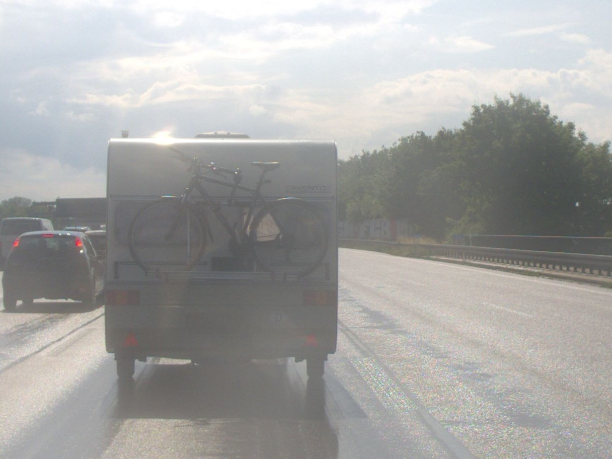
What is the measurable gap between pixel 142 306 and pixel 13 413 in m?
1.85

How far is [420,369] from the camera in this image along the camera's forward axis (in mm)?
18666

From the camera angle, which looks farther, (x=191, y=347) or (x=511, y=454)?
(x=191, y=347)

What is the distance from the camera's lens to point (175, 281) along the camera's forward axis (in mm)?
15106

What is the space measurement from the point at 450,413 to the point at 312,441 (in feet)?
5.87

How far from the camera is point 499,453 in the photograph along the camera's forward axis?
1175 centimetres

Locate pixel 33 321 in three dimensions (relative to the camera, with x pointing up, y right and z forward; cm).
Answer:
(-146, -434, 2733)

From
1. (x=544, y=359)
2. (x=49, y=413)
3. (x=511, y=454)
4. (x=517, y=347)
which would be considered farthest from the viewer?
(x=517, y=347)

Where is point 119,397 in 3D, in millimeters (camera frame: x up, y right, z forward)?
(-1511, -1681, 15503)

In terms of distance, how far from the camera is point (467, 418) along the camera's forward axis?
13.9 m

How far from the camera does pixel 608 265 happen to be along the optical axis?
55.5 meters

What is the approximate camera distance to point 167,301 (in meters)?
15.5

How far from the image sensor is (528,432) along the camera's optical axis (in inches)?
506

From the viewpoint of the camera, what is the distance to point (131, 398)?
51.1 ft

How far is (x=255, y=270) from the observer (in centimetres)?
1569

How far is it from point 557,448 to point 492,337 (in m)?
12.1

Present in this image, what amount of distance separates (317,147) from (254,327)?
5.71 feet

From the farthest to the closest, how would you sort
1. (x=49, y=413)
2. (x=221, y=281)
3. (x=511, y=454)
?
1. (x=221, y=281)
2. (x=49, y=413)
3. (x=511, y=454)

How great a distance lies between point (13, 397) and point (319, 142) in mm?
3607

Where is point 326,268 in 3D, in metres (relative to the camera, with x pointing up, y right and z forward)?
(-0.34, 0.19, 15.32)

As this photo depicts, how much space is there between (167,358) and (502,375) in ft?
12.9

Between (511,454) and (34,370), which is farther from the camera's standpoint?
(34,370)

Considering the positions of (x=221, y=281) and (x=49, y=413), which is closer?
(x=49, y=413)
